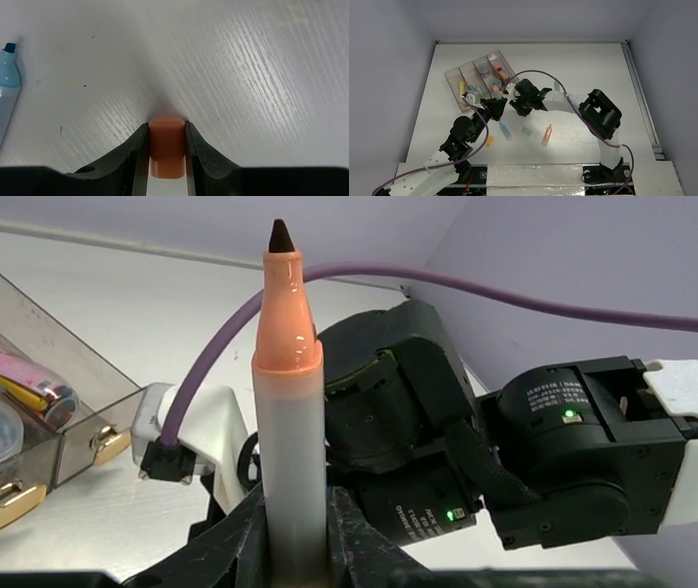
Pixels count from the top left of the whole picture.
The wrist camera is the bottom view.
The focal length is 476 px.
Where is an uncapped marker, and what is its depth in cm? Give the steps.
Position in the image: (291, 448)
Edge pixels: (258, 432), (324, 430)
Span in pixels = √((324 - 258)² + (432 - 430)²) = 66 px
Actual span ≈ 1.3 cm
Depth = focal length × actual span / span in pixels = 476 × 1.3 / 66 = 9.4 cm
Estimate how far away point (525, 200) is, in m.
0.784
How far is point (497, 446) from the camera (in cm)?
22.5
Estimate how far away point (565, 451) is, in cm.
19.0
